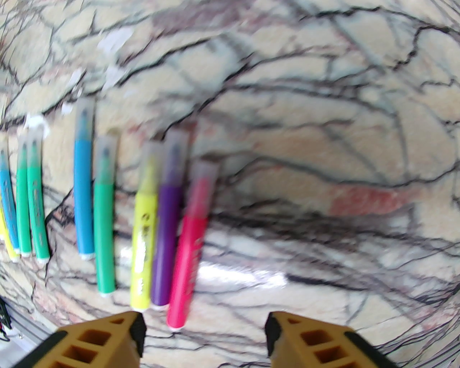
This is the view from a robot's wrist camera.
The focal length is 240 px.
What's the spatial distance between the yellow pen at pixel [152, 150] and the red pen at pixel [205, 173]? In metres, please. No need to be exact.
about 0.04 meters
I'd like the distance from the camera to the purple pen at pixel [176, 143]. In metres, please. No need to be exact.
about 0.16 meters
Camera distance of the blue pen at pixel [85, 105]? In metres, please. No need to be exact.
about 0.17 meters
